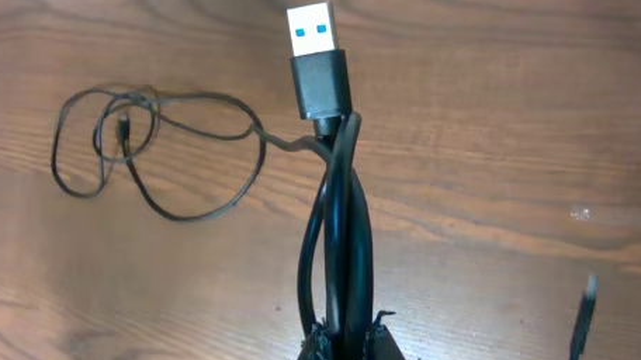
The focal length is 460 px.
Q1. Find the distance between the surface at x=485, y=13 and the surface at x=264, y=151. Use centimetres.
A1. 26.9

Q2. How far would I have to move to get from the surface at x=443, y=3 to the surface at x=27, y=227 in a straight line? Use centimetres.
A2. 62.2

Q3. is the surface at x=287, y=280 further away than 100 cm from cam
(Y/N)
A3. N

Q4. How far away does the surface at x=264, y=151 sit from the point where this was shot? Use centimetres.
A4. 52.0

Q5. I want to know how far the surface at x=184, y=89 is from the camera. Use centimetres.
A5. 57.4

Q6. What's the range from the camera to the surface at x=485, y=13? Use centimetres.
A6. 44.4

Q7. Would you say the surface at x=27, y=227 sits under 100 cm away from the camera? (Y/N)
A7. Y

